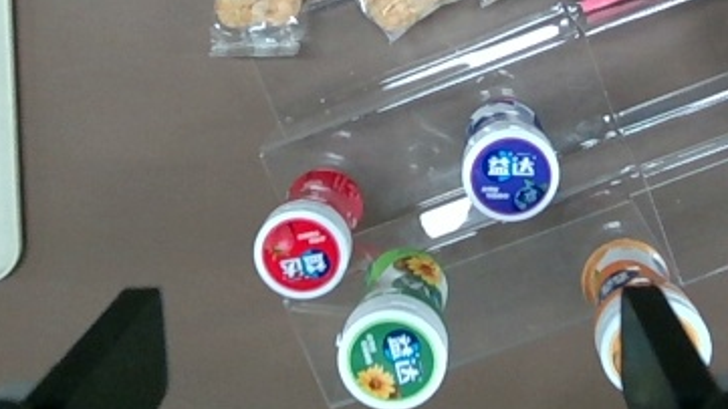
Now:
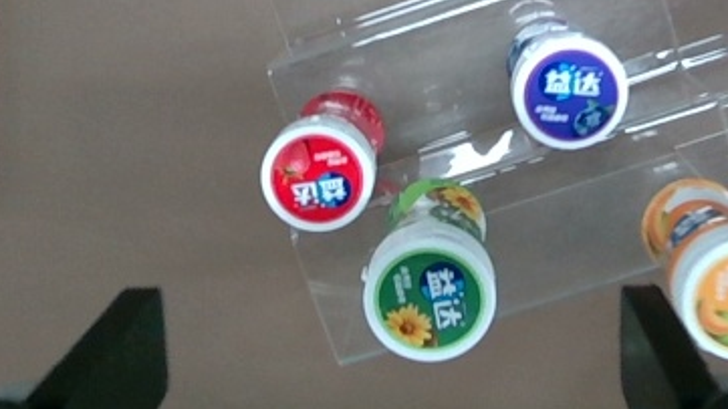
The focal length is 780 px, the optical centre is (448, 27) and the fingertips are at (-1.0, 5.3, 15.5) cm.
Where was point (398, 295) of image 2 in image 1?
[365, 357]
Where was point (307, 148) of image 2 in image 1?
[291, 229]
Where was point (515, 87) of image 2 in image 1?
[463, 170]
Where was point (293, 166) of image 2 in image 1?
[280, 245]
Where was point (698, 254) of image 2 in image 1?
[614, 313]
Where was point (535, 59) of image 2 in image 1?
[478, 147]
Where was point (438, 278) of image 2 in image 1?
[398, 342]
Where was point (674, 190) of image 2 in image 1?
[606, 250]
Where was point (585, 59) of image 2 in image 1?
[521, 146]
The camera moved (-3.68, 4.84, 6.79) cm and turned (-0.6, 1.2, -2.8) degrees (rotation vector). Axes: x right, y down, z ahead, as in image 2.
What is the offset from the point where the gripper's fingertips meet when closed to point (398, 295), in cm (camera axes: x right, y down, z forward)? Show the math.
Same point in image 1: (365, 357)
Lens distortion: small
With the camera's turn undone = (365, 357) rotated by (0.6, -1.2, 2.8) degrees = (333, 343)
Shift in x = 333 - 398 = -65 px
Pixels from centre = 333 - 448 = -115 px
Depth = (focal length * move right - pixels from centre * move ahead) / shift = (780 * (-3.68) - (-115) * 6.79) / (-65) = (-2870.4 - (-780.85)) / (-65) = -2089.55 / (-65) = 32.1 cm
Right of the camera = (x - centre x) * depth / focal length = (398 - 448) * 32.1 / 780 = -2.1 cm
Down from the camera = (y - centre y) * depth / focal length = (295 - 27) * 32.1 / 780 = 11.0 cm
From the fingertips = (right, down, depth) - fingertips = (-2.1, 11.0, 32.1) - (-1.0, 5.3, 15.5) = (-1.1, 5.7, 16.6) cm
Would closing now pinch that exact spot? no
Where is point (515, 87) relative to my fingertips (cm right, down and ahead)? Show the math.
Same point in image 1: (463, 170)
Lens distortion: small
With the camera's turn undone = (463, 170) rotated by (0.6, -1.2, 2.8) degrees = (440, 162)
Shift in x = 440 - 515 = -75 px
Pixels from centre = 440 - 448 = -8 px
Depth = (focal length * move right - pixels from centre * move ahead) / shift = (780 * (-3.68) - (-8) * 6.79) / (-75) = (-2870.4 - (-54.32)) / (-75) = -2816.08 / (-75) = 37.5 cm
Right of the camera = (x - centre x) * depth / focal length = (515 - 448) * 37.5 / 780 = 3.2 cm
Down from the camera = (y - centre y) * depth / focal length = (87 - 27) * 37.5 / 780 = 2.9 cm
From the fingertips = (right, down, depth) - fingertips = (3.2, 2.9, 37.5) - (-1.0, 5.3, 15.5) = (4.2, -2.4, 22.0) cm
Would closing now pinch that exact spot? no
